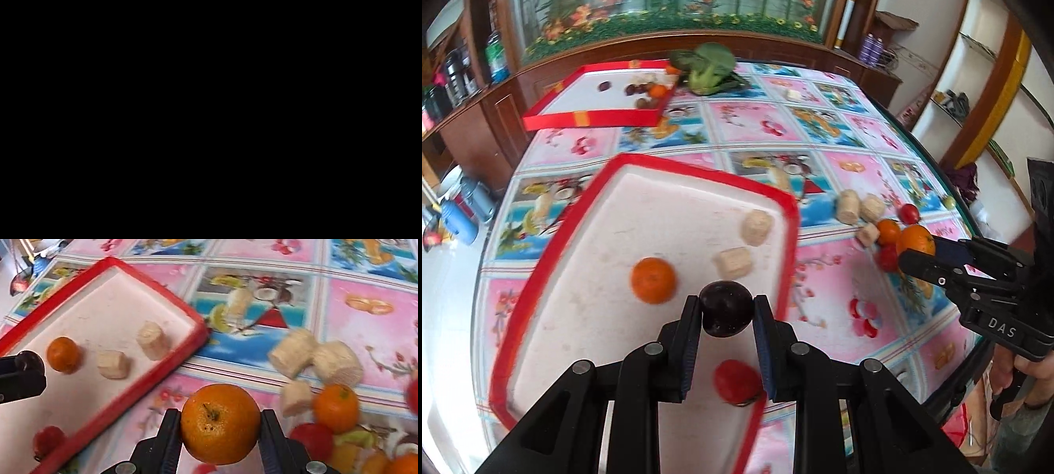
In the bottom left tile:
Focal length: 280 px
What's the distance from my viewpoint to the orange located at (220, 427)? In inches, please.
Approx. 4.0 in.

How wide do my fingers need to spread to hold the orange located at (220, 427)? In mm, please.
Approx. 32 mm.

